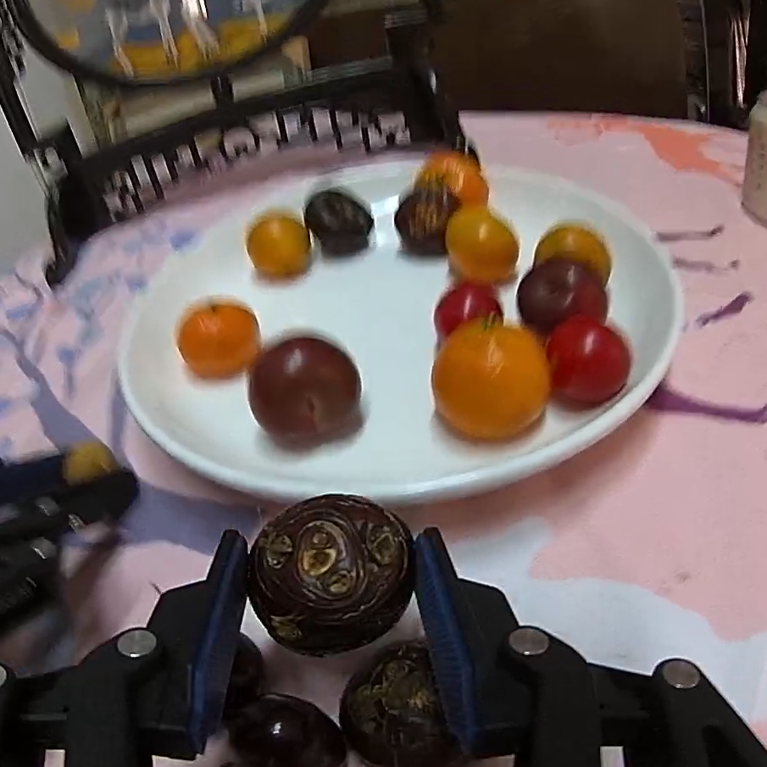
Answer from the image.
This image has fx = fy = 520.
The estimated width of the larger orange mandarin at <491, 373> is 40 millimeters.
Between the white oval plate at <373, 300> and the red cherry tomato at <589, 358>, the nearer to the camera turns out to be the red cherry tomato.
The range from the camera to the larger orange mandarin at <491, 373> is 160 millimeters.
